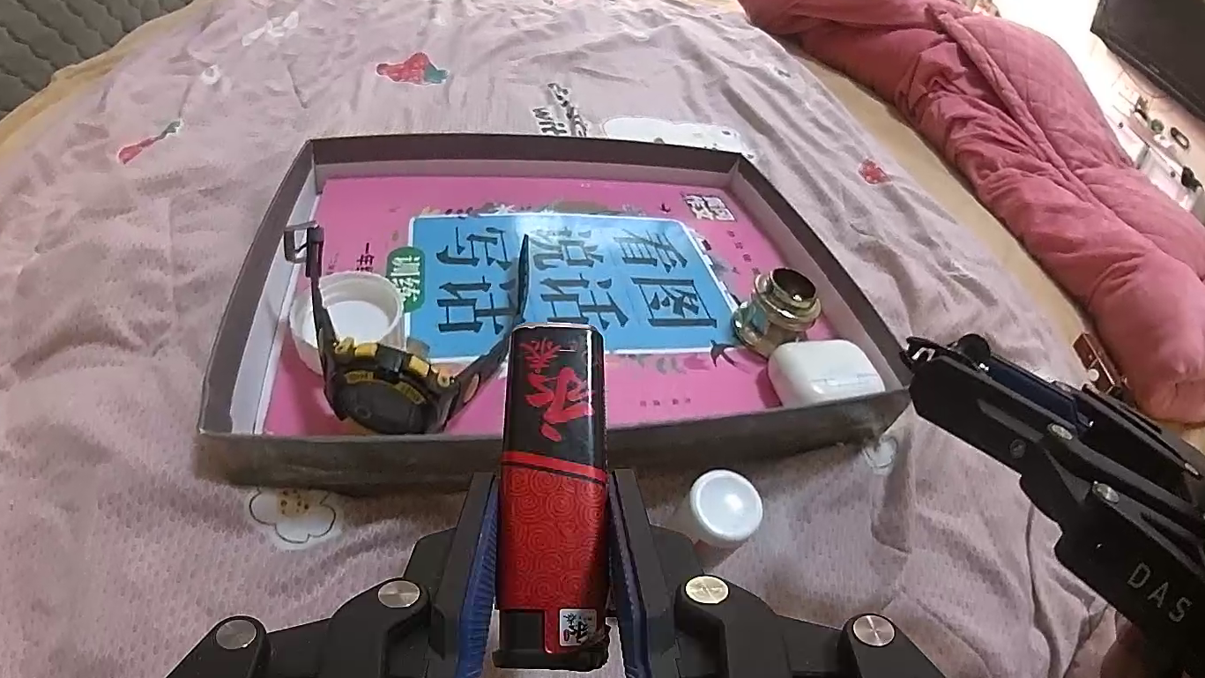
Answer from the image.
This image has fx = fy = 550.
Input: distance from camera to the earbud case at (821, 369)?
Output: 226 mm
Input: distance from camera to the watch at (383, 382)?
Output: 169 mm
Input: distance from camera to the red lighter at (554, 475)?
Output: 113 mm
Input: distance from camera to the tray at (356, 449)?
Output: 164 mm
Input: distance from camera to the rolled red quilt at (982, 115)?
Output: 599 mm
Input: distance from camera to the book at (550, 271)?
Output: 279 mm
